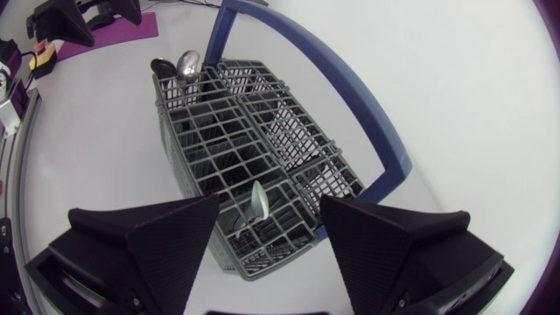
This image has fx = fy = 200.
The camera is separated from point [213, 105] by 18.3 centimetres.
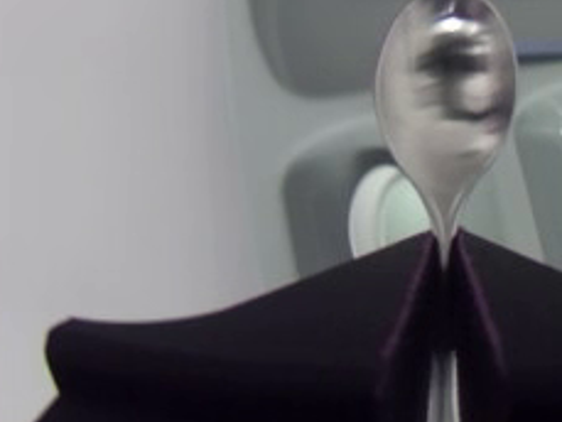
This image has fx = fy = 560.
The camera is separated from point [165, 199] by 18.3 centimetres.
